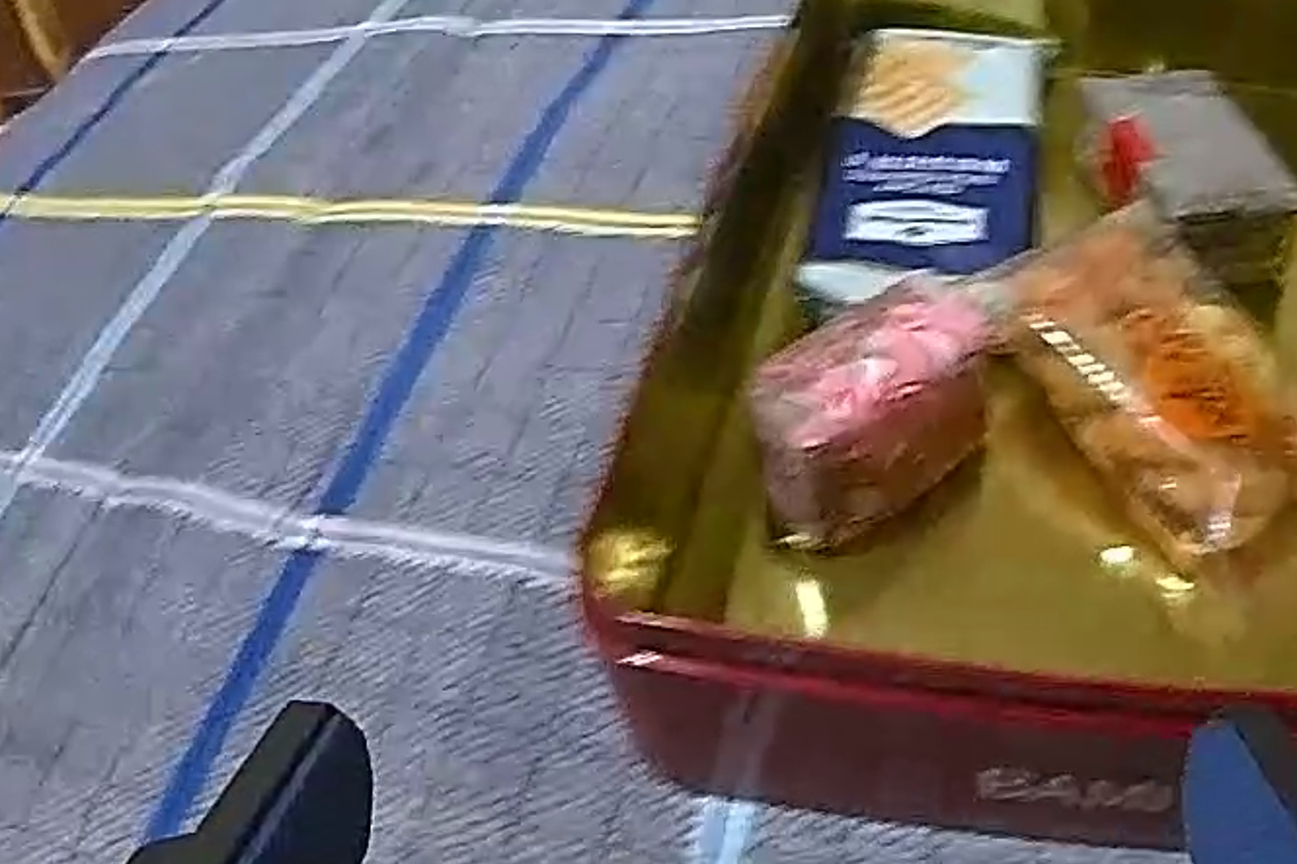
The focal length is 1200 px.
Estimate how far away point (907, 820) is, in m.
0.191
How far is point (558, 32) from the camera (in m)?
0.397
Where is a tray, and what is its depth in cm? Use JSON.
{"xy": [857, 667], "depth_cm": 16.2}
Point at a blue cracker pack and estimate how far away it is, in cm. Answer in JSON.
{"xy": [933, 129], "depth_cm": 30.0}
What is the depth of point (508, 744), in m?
0.209
